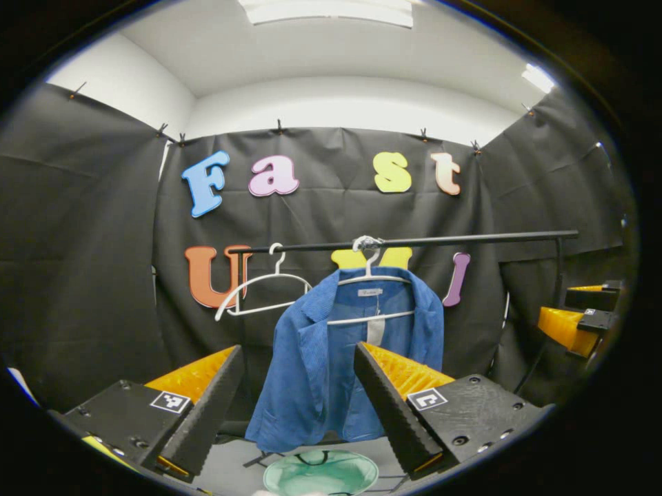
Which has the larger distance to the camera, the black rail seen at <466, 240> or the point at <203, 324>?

point at <203, 324>

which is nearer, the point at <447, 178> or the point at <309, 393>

point at <309, 393>

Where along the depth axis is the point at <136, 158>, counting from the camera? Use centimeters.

62.7

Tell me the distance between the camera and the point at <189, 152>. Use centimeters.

87.0

